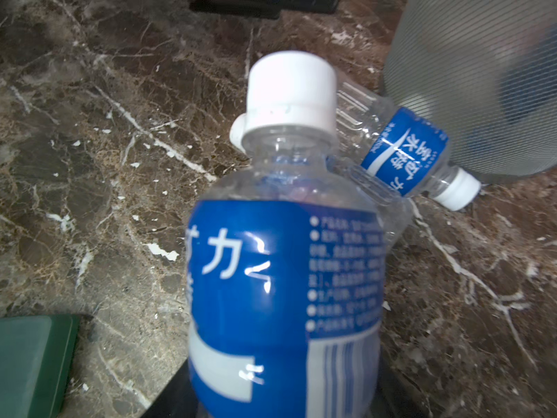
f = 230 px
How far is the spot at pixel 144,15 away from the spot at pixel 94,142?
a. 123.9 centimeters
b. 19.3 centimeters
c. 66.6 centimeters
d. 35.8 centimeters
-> b.
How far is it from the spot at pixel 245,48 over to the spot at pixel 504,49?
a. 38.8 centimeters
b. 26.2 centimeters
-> b.
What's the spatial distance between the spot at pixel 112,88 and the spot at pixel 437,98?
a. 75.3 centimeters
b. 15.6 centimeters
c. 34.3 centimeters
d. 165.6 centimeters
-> c.
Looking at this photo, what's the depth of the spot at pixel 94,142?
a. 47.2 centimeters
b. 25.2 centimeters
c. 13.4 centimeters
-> b.
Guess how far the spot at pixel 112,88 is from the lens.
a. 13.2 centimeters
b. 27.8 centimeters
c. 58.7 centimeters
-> b.
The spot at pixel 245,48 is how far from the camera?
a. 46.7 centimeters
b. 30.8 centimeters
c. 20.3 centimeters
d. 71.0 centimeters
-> b.
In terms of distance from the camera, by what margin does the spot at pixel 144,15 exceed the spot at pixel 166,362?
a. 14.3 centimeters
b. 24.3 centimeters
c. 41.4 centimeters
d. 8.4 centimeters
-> a.
